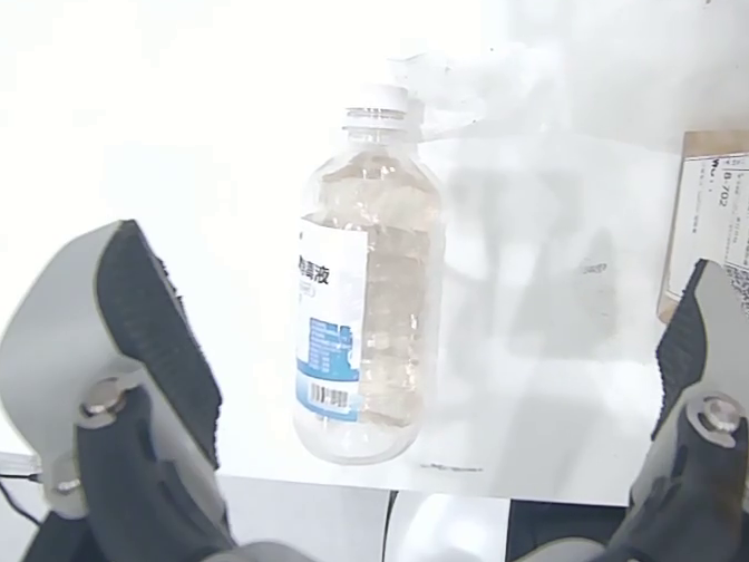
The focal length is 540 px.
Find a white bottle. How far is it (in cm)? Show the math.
Location: (372, 228)
Opposite edges: (361, 463), (377, 85)
Size in pixels = √((377 − 361)² + (463 − 85)²) = 378 px
Actual size ≈ 18.1 cm
Distance from the camera = focal length × actual size ÷ size in pixels = 540 × 18.1 ÷ 378 = 25.9 cm
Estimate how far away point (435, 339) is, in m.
0.308
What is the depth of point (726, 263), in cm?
23.5
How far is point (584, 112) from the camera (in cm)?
28.8
